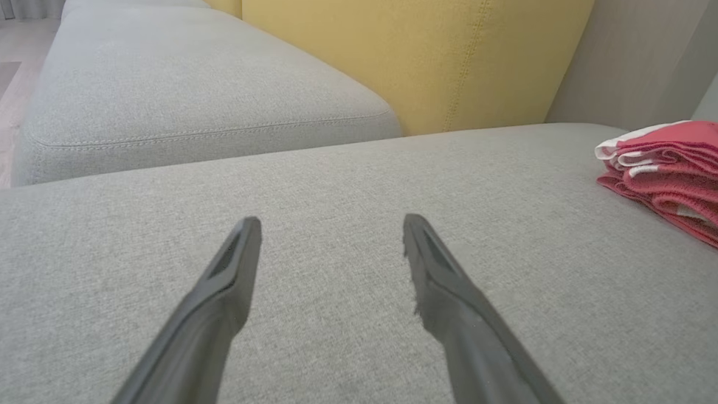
Along the viewing direction, how far away is the yellow backrest at (417,11)?
=> 61.4 cm
depth of point (105,54)
=> 56.7 cm
If I drew a straight line from point (444,156) to the yellow backrest at (417,11), how long would it be?
=> 37.5 cm
